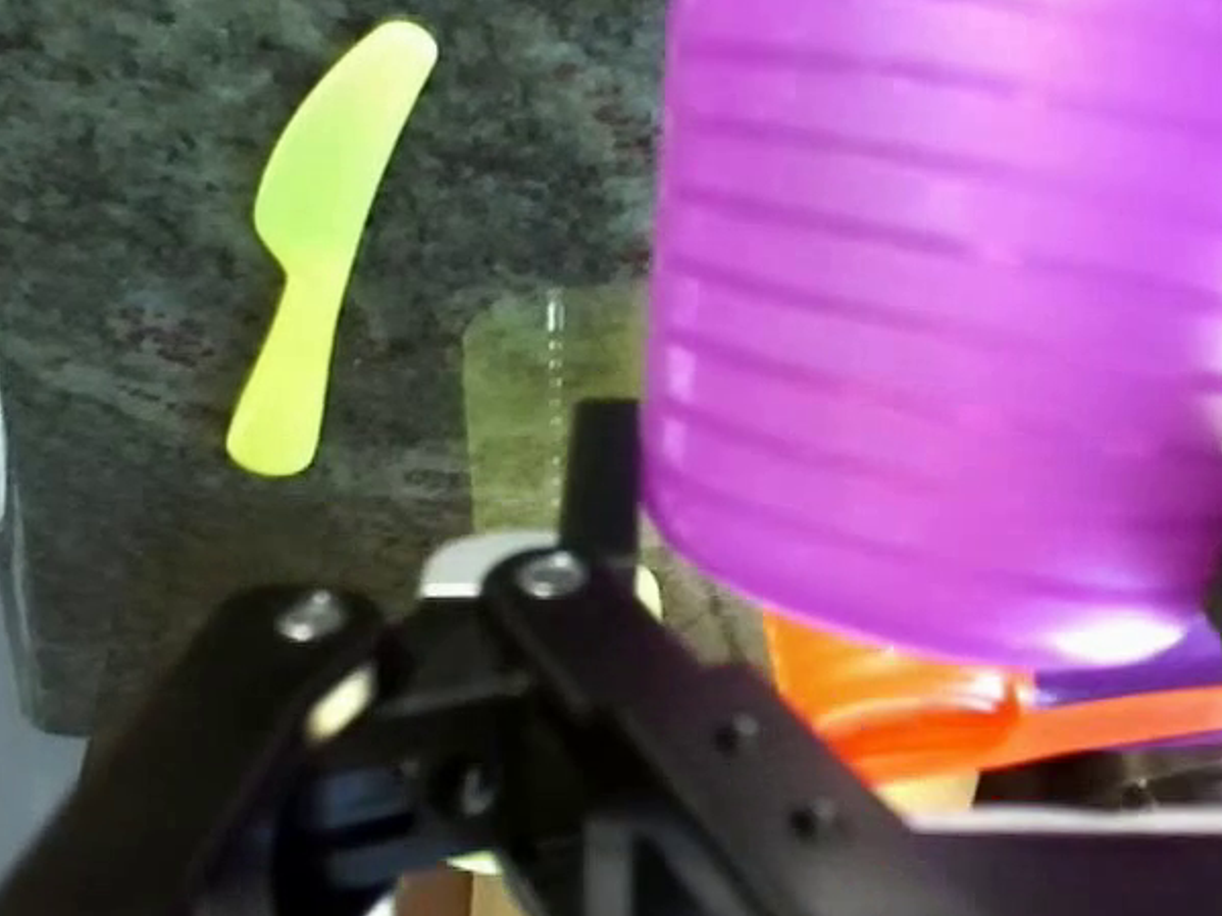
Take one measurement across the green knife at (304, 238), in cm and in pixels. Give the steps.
Real span ≈ 2.3 cm
Opposite edges: (252, 223), (357, 255)
Span in the image = sqrt((357 - 252)^2 + (255 - 223)^2) = 110 px
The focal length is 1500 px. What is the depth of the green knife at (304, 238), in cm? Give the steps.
Distance from the camera = focal length * real span / span in the image = 1500 * 2.3 / 110 = 31.4 cm
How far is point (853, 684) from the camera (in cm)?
33.0
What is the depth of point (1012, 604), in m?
0.133
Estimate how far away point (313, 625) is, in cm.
11.3
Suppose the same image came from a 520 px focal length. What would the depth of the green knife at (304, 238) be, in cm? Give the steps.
Distance from the camera = focal length * real span / span in the image = 520 * 2.3 / 110 = 10.9 cm
